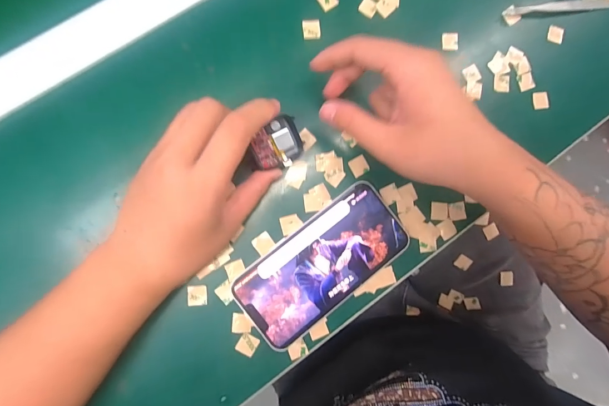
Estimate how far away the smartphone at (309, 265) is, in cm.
28.3
